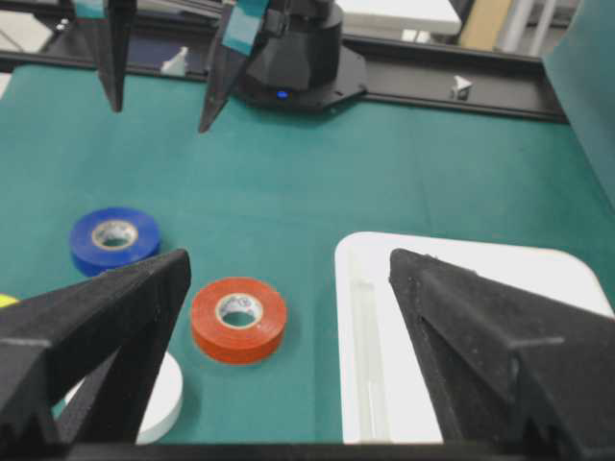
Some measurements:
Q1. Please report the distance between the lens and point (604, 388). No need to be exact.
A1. The depth is 8 cm.

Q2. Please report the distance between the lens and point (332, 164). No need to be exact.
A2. The depth is 67 cm.

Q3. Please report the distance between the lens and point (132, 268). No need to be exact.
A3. The depth is 13 cm.

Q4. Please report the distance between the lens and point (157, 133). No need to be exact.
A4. The depth is 67 cm.

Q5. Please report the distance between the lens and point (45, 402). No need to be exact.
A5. The depth is 8 cm.

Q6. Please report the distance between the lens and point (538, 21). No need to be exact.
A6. The depth is 286 cm.

